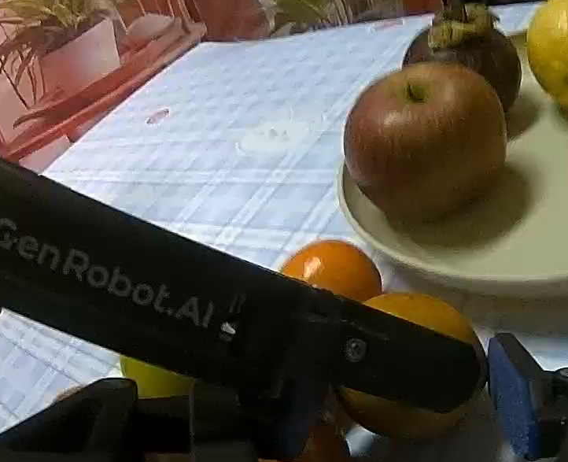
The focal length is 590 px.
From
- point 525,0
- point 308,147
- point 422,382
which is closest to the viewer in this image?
point 422,382

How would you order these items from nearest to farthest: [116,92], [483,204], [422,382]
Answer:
[422,382] < [483,204] < [116,92]

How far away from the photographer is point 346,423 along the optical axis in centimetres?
17.9

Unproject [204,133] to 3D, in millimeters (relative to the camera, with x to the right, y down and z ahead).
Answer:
(-61, -72, 436)

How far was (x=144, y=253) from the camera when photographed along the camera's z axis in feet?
0.279

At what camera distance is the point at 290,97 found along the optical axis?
41.9 centimetres

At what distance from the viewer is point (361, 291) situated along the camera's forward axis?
19.9cm

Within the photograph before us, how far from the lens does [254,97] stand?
1.483 feet

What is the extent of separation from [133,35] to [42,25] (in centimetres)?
15.8

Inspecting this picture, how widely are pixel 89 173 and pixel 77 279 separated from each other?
1.403ft

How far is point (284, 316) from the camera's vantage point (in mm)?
93

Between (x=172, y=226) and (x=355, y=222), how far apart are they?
0.155 metres

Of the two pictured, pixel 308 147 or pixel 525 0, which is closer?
pixel 308 147

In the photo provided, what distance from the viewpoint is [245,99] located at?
1.495ft

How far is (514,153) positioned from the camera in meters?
0.243

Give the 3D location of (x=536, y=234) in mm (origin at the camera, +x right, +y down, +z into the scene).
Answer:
(93, 2, 202)

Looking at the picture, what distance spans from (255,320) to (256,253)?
0.193 meters

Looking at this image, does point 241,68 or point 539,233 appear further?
point 241,68

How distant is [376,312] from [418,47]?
0.615ft

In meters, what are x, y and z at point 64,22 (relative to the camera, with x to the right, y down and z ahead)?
(-0.367, -0.324, 0.860)

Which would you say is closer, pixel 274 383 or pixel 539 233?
pixel 274 383

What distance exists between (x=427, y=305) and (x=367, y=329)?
4.5 cm

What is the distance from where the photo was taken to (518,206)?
21.8 centimetres
